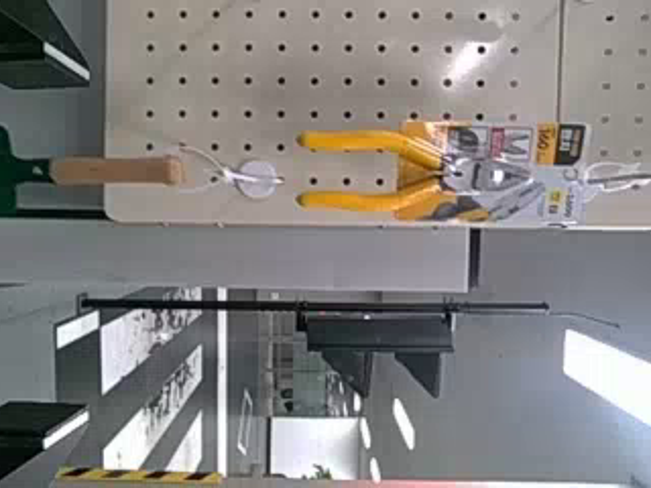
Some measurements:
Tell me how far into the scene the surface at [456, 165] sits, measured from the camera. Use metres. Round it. 0.30 metres
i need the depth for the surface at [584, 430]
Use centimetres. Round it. 290 centimetres
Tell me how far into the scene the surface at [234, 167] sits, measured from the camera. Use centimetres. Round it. 38 centimetres
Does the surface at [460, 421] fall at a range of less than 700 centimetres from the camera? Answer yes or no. yes
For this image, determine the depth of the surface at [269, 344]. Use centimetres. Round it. 501 centimetres
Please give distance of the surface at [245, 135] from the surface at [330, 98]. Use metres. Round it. 0.08 metres
